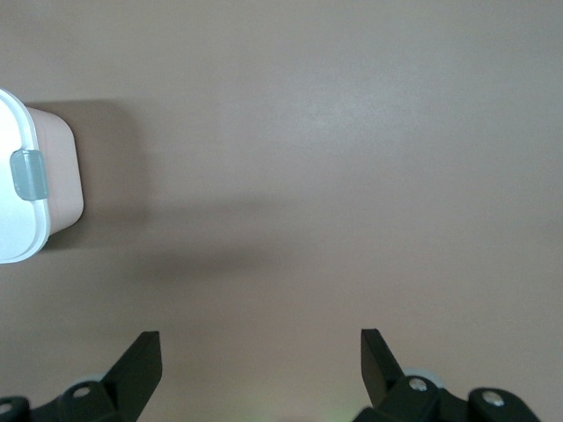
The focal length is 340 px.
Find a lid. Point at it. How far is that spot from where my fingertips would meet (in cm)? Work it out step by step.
Where the fingertips would meet: pixel (261, 336), depth ≈ 16.4 cm
Lid: pixel (24, 192), depth ≈ 43.6 cm
Forward = object depth − fingertip depth = 43.6 − 16.4 = 27.2 cm
Right of the fingertips ≈ -32.5 cm
Down from the fingertips ≈ -8.5 cm
Total distance = √(forward² + right² + down²) = √(27.2² + (-32.5)² + (-8.5)²) = 43.2 cm
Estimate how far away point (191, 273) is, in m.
0.623
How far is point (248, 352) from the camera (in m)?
0.652
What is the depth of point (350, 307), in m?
0.632
